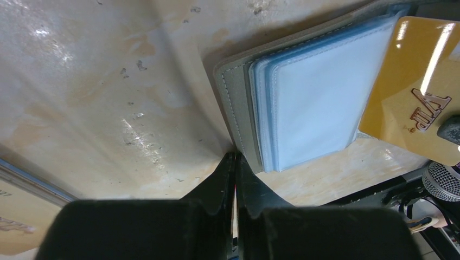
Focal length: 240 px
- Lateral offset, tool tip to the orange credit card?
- Right 3.5 inches
